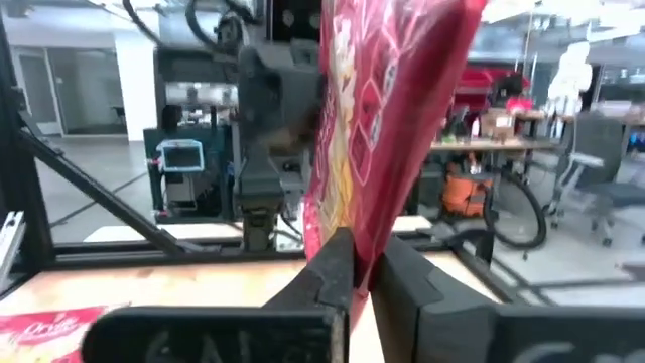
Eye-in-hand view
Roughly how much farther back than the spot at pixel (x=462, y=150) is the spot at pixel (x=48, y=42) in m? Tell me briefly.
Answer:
1.22 metres, approximately.
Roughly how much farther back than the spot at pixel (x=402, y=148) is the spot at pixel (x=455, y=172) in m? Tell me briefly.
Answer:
2.90 metres, approximately.
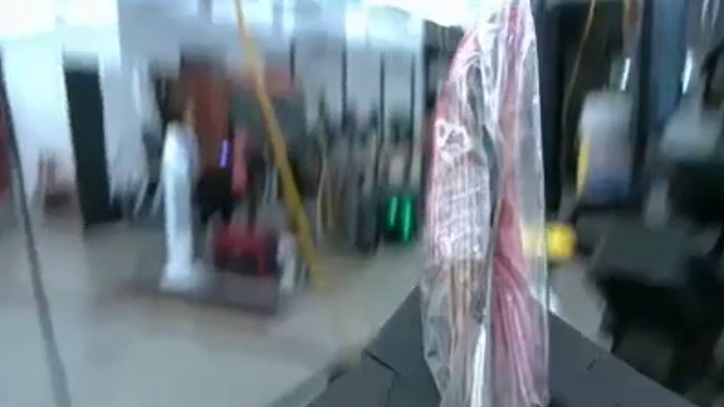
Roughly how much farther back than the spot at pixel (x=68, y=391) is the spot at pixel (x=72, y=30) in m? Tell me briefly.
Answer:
1.84 metres, approximately.
